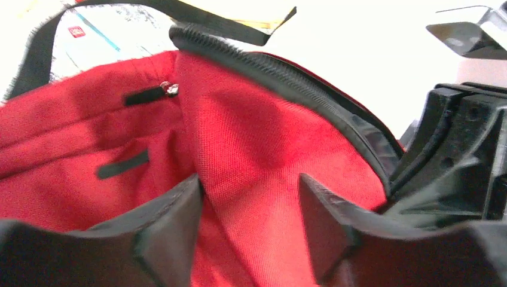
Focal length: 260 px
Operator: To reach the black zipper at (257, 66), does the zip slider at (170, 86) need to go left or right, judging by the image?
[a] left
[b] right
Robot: b
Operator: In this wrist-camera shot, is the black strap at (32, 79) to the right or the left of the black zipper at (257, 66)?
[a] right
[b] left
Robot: b
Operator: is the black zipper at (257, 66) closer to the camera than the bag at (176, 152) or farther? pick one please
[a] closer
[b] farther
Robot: a
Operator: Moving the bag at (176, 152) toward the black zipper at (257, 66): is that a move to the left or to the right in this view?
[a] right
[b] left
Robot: a
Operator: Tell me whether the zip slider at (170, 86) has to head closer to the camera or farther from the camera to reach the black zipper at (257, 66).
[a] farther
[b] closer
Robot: b
